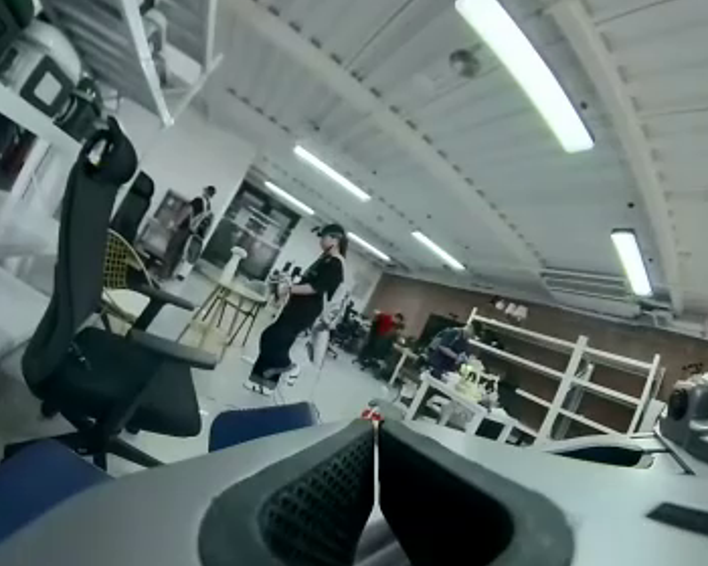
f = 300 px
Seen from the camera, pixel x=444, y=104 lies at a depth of 92 in.
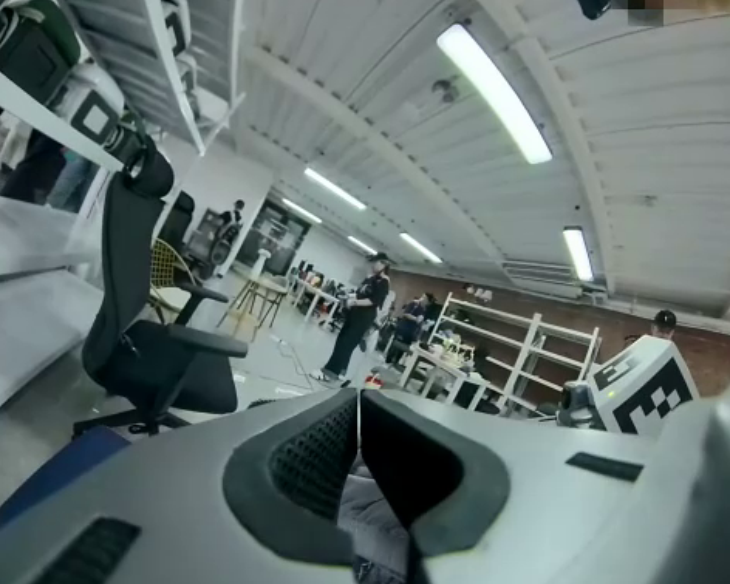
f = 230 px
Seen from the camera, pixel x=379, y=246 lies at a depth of 179 in.
